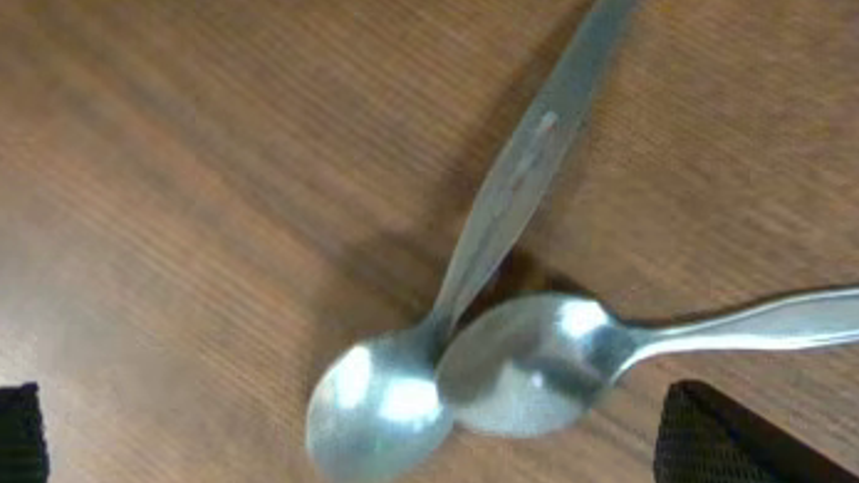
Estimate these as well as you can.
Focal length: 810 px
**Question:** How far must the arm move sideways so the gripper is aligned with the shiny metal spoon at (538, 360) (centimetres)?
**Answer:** Right by 3.8 cm.

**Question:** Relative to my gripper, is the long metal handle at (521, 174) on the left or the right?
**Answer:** Right.

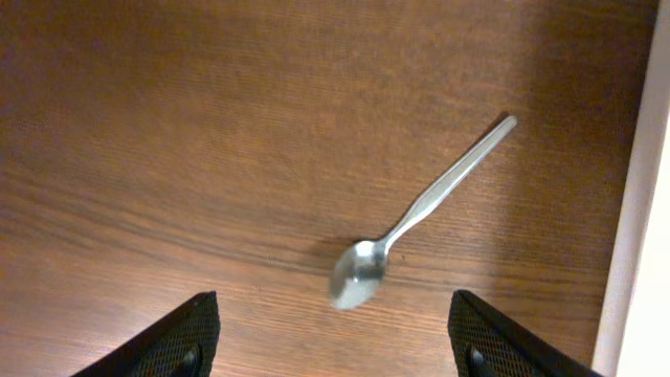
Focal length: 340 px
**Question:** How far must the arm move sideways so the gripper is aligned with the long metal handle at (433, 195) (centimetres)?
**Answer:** Right by 5.6 cm.

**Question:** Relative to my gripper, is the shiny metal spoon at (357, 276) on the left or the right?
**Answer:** Right.

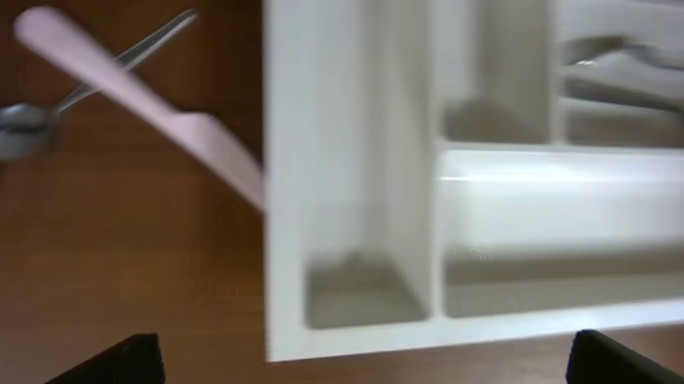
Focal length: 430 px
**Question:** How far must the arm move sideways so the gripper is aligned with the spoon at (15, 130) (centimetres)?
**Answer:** Left by 19.7 cm.

